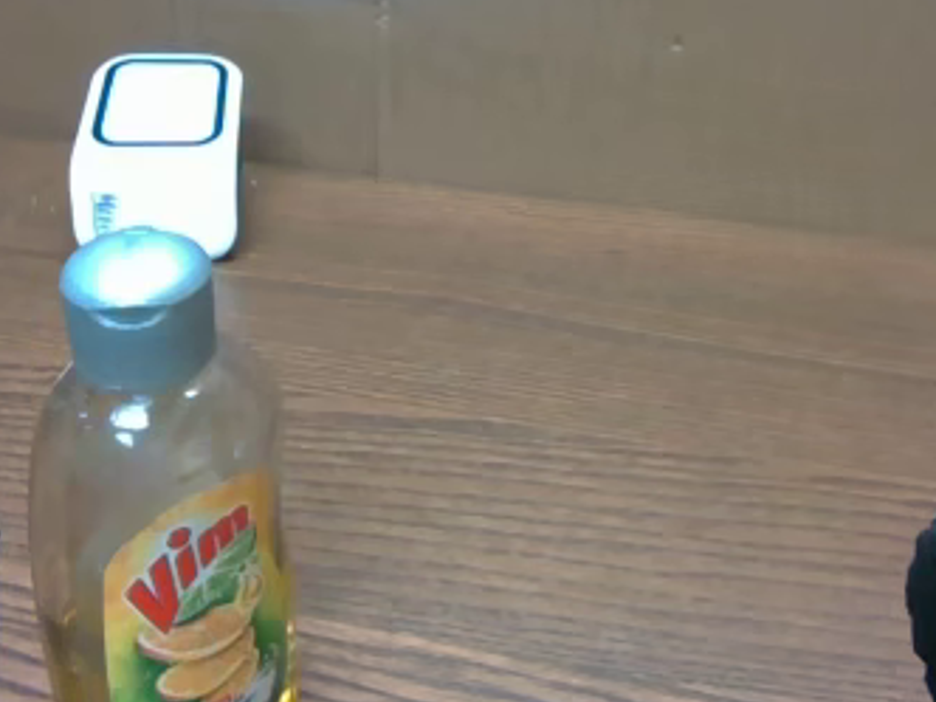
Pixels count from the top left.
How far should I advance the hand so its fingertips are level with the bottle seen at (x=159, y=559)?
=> I'd say 3.3 inches.
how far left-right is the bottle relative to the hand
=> It's 2.8 inches to the left.
